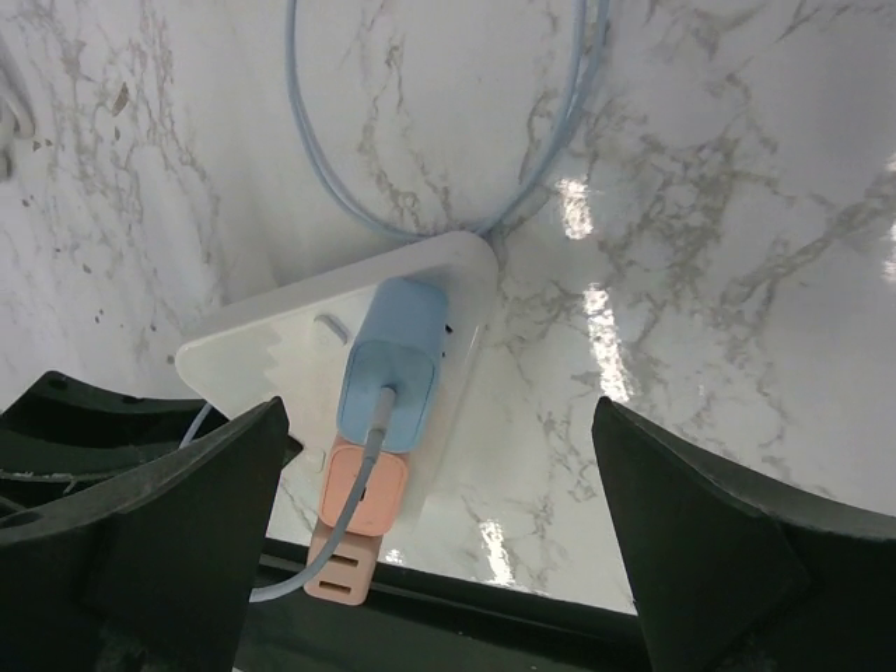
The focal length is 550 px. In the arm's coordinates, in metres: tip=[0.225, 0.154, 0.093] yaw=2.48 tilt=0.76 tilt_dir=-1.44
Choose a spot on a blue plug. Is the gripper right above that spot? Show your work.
Blue plug: pixel (396, 349)
Going straight down, the gripper lands at: (557, 328)
Gap right in the picture ≈ -0.020 m
Gap up in the picture ≈ 0.012 m, ignoring height (the point only appears below the landing spot because of the viewpoint)
Picture right, in the arm's axes = (cos(yaw), sin(yaw)) = (cos(2.48), sin(2.48)) = (-0.789, 0.614)
Picture up, in the arm's axes = (-sin(yaw), cos(yaw)) = (-0.614, -0.789)
Move = gap right × picture right + gap up × picture up = -0.020 × (-0.789, 0.614) + 0.012 × (-0.614, -0.789) = (0.008, -0.022) m
Target = tip + move = (0.225, 0.154) + (0.008, -0.022) = (0.233, 0.132) m
Distance to move = √(0.008² + (-0.022)²) = 0.023 m
Lined up (within 0.02 m)? 0.023 ≥ 0.02, so no
